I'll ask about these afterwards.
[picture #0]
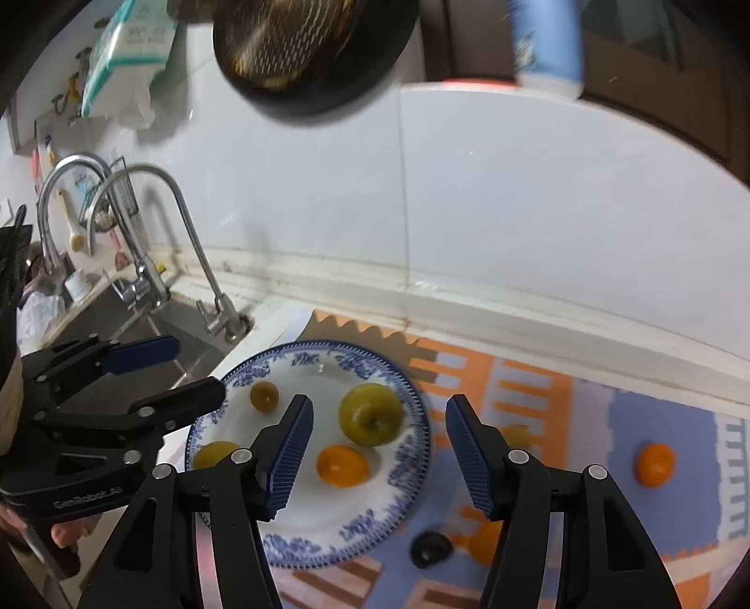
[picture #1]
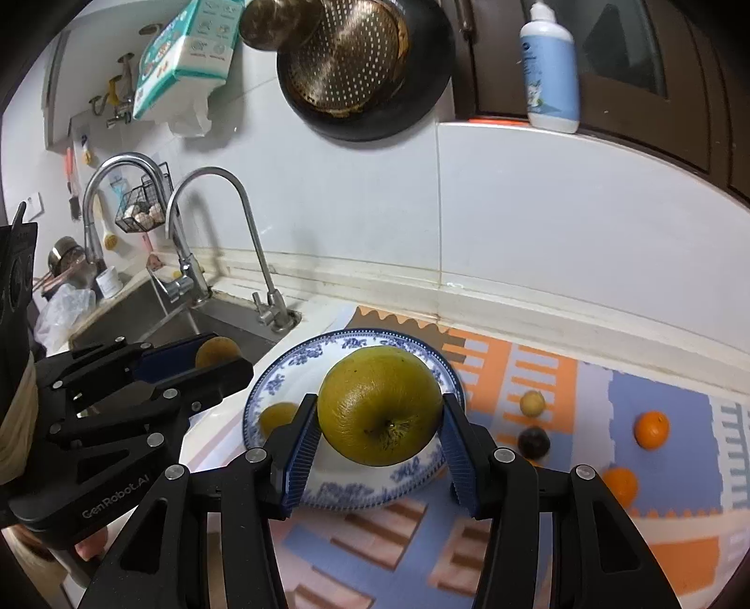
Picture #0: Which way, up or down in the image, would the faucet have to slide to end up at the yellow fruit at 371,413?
Down
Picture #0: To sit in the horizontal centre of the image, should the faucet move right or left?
Right
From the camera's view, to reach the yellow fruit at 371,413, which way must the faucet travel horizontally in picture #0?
Right
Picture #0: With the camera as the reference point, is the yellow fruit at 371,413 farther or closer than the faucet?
Closer
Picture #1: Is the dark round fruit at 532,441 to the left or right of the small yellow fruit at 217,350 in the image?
Right
